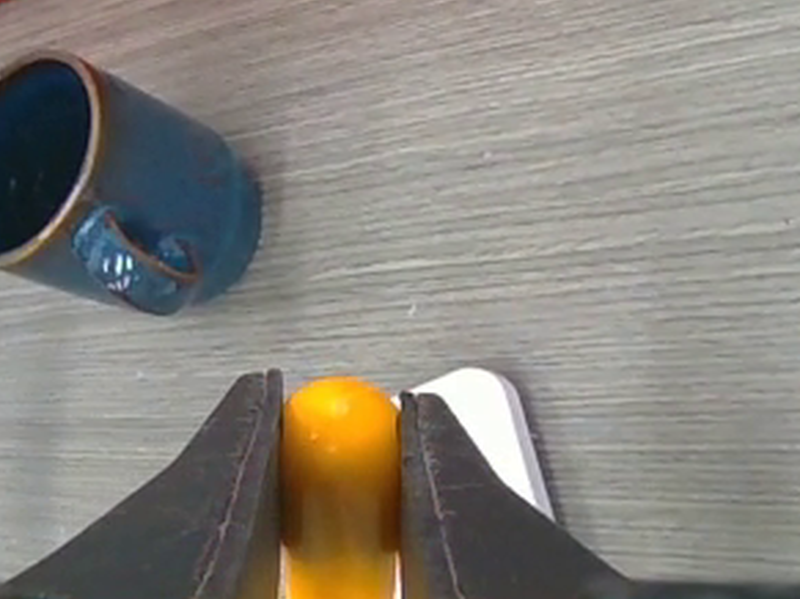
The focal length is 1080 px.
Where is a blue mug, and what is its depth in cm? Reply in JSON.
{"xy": [86, 188], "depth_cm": 28.1}
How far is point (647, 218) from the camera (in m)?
0.28
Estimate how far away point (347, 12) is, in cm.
35.1
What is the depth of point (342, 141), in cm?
33.9
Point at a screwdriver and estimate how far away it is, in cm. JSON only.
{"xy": [342, 421], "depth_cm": 13.2}
